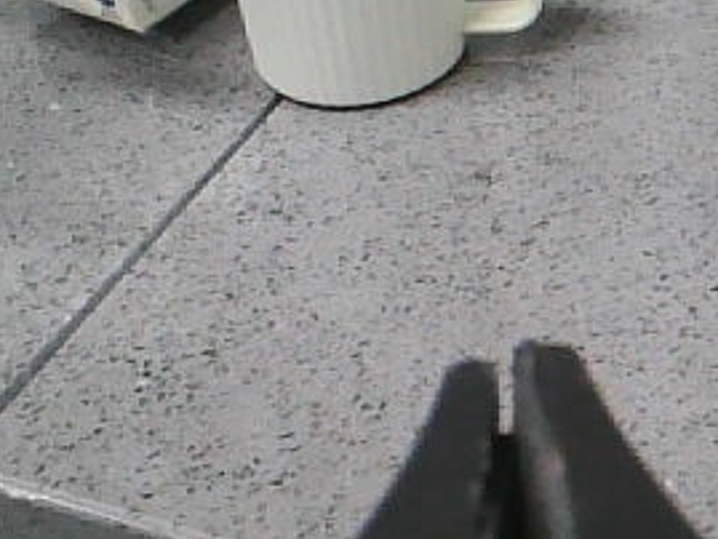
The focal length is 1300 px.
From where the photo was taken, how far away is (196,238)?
15.52 inches

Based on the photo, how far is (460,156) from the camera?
405 mm

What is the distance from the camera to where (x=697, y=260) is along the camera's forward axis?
1.153 ft

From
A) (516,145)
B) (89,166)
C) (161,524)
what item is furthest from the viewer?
(89,166)

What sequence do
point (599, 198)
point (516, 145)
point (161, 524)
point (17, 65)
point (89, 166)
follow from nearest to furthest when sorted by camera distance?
point (161, 524)
point (599, 198)
point (516, 145)
point (89, 166)
point (17, 65)

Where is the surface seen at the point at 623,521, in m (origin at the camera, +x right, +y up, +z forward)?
(0.017, -0.016, 0.086)

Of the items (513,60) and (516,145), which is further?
(513,60)

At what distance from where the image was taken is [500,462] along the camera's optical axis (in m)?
0.10

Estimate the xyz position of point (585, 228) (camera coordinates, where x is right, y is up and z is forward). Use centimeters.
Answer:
(6.4, 1.1, 37.0)

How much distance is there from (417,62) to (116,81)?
4.53 inches

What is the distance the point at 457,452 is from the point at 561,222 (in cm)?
28.1

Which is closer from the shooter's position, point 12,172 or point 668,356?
point 668,356

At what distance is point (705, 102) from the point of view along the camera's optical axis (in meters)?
0.41

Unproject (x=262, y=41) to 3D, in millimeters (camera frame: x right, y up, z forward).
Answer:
(-32, 74, 427)

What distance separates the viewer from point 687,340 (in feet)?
1.08

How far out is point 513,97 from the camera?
425 mm

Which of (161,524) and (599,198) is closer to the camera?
(161,524)

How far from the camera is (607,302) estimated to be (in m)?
0.34

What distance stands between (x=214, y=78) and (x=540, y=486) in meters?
0.39

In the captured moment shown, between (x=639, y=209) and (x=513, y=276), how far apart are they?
0.146 feet

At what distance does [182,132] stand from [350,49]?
6.5cm

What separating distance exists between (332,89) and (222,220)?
0.06 metres

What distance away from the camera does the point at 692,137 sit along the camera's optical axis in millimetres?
394
